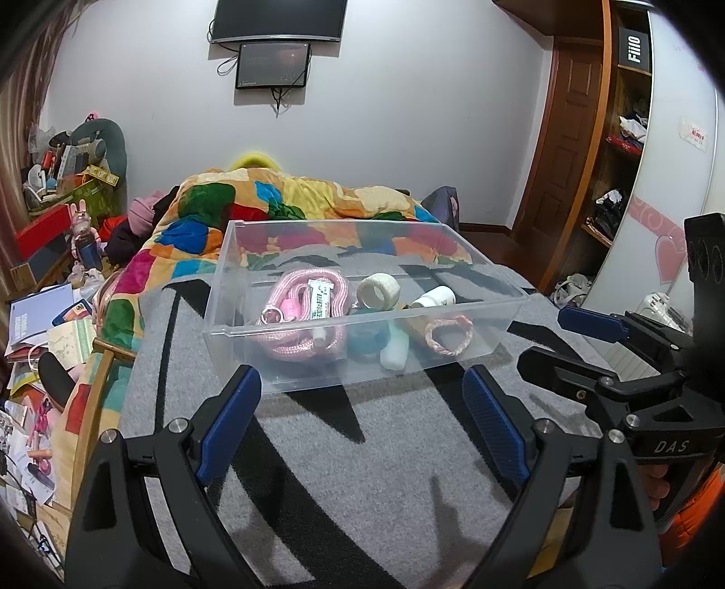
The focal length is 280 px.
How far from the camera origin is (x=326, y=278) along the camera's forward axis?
0.284 meters

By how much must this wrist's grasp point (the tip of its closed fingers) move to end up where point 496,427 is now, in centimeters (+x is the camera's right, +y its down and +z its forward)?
(4.4, 0.9, -5.5)

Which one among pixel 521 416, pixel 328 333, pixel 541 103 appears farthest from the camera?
pixel 541 103

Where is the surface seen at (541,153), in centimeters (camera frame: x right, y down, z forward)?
(149.2, -116.3, 175.2)

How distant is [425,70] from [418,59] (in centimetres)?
8.9

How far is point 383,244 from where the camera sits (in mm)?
323

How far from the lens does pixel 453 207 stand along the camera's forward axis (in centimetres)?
173.9

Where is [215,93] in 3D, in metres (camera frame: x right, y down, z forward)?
(-0.831, -1.125, 1.099)

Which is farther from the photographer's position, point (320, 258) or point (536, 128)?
point (536, 128)

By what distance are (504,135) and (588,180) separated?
110.2cm

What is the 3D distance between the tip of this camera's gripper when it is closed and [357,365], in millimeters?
68

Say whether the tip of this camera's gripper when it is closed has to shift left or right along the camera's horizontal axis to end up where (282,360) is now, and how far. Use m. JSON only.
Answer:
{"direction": "left", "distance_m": 0.051}

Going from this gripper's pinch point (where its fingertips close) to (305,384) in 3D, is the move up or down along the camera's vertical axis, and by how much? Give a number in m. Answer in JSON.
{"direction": "down", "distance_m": 0.032}

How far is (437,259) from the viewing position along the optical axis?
0.357m

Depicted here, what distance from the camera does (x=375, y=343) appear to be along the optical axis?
0.185 meters

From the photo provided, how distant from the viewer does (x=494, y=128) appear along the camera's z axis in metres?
1.714

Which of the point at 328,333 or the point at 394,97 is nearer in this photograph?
the point at 328,333

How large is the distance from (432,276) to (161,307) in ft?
1.099

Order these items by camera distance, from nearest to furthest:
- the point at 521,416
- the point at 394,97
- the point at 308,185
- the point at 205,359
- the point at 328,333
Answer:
the point at 521,416, the point at 328,333, the point at 205,359, the point at 308,185, the point at 394,97

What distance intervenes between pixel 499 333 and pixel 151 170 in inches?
74.03

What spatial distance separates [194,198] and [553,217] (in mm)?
2314

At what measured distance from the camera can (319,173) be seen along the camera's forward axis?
5.365 feet

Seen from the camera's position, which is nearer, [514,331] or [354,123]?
[514,331]

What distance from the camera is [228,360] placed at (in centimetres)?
15.1

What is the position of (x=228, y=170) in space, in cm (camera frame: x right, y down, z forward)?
(-81.1, -74.0, 142.2)

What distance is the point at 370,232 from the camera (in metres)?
0.307

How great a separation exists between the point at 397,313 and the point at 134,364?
233 millimetres
